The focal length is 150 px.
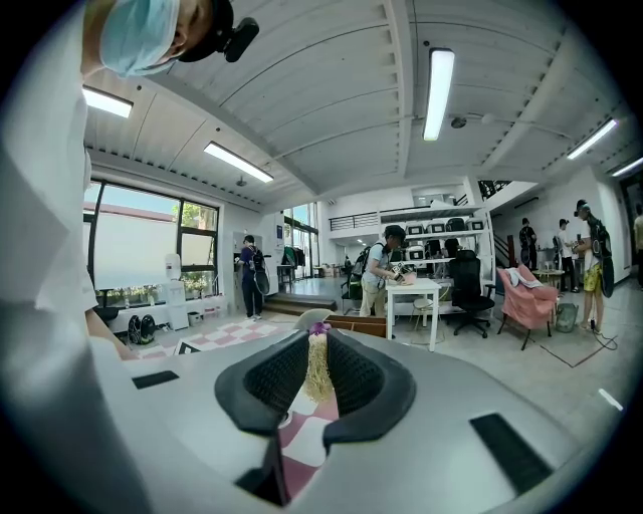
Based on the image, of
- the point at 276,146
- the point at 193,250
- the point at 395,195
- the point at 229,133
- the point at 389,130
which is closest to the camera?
the point at 229,133

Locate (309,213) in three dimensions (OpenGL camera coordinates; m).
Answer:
(-0.355, 1.559, -5.492)

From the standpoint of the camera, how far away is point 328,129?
172.7 centimetres

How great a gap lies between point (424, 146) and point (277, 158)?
2409 mm

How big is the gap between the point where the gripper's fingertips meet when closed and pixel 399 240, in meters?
1.798

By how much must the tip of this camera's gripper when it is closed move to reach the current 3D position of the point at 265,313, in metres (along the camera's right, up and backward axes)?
(-1.146, -1.201, -2.937)

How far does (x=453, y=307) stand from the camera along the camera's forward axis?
1.826 m

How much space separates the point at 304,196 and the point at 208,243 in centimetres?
262.9

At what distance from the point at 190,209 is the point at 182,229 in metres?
0.499

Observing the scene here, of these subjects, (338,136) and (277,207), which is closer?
(338,136)

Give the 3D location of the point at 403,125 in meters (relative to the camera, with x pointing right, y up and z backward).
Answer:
(1.058, 1.637, -1.424)

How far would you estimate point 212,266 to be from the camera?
3.278m

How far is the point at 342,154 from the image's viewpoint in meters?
2.286

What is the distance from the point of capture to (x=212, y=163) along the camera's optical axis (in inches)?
82.85

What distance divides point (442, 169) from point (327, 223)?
3947 millimetres

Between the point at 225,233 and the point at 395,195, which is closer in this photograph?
the point at 225,233

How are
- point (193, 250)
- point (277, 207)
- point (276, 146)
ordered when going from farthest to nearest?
point (277, 207) → point (193, 250) → point (276, 146)

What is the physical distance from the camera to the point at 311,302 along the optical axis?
3072 millimetres

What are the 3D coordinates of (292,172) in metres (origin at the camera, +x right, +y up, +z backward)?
(-0.483, 1.514, -2.535)

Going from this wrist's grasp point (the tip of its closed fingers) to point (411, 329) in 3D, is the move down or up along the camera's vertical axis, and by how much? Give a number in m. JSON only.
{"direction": "down", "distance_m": 1.038}

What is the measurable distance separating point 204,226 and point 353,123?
3669 millimetres

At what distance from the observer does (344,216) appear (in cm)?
549.7

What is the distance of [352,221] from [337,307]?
132.32 inches

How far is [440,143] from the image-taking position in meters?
1.721

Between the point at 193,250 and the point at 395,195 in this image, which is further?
the point at 395,195

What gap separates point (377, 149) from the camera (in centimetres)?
212.6

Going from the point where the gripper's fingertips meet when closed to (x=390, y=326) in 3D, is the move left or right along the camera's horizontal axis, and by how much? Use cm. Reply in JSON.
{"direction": "right", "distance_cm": 81.1}
